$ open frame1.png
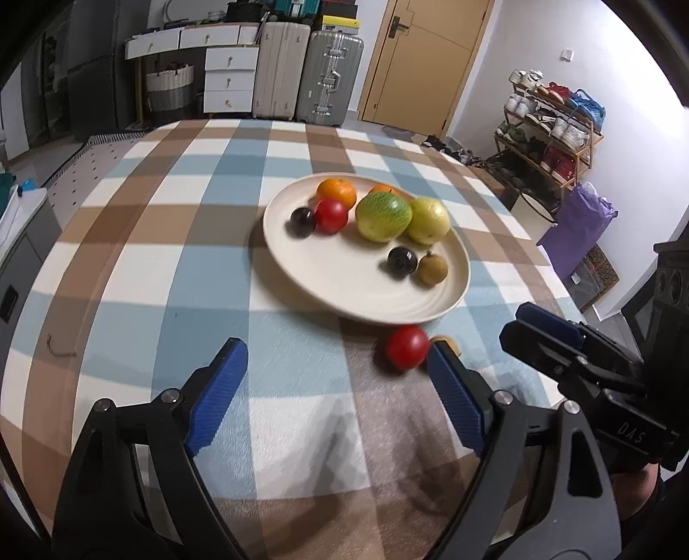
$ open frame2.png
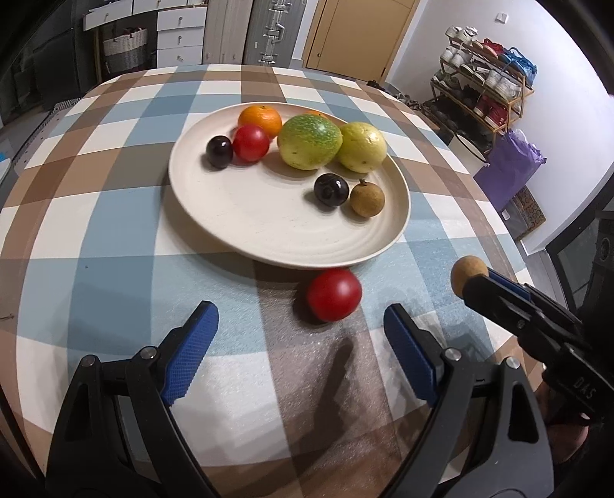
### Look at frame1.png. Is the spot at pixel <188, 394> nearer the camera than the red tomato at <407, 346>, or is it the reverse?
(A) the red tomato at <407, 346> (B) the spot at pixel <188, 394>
B

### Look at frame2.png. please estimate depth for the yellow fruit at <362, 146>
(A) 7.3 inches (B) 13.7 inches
A

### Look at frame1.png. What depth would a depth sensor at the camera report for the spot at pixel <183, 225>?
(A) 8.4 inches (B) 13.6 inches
A

